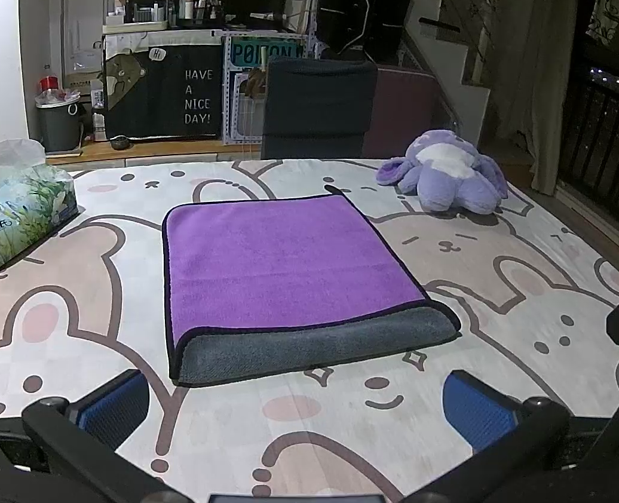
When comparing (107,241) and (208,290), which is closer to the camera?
(208,290)

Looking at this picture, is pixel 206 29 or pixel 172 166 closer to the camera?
pixel 172 166

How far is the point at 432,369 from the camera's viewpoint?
16.73 inches

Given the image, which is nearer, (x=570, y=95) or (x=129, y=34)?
(x=129, y=34)

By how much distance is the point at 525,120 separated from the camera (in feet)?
10.073

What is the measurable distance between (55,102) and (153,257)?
193.5 cm

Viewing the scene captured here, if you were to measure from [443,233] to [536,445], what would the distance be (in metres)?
0.616

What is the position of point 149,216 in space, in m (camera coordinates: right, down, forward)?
(-0.231, -0.052, 0.617)

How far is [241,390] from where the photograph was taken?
1.243 feet

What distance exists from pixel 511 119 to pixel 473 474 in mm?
3547

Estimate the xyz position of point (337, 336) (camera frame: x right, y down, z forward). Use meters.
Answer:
(0.027, 0.083, 0.432)

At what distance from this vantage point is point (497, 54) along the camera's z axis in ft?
9.021

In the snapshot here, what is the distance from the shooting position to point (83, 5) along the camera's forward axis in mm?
1997

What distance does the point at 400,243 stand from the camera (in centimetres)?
62.7

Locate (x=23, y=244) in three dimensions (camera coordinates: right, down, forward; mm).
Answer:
(-373, -12, 499)

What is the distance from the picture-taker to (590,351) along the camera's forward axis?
1.526 feet

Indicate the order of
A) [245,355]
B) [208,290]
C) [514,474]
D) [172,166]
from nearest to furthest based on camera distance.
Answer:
[514,474]
[245,355]
[208,290]
[172,166]

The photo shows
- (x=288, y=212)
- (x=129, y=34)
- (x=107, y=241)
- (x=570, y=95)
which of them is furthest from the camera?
(x=570, y=95)

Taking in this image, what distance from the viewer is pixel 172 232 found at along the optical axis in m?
0.577

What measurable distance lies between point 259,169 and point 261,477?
57.8 cm

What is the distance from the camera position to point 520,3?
2.577 metres

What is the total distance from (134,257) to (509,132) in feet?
10.784

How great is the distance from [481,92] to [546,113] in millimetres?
744
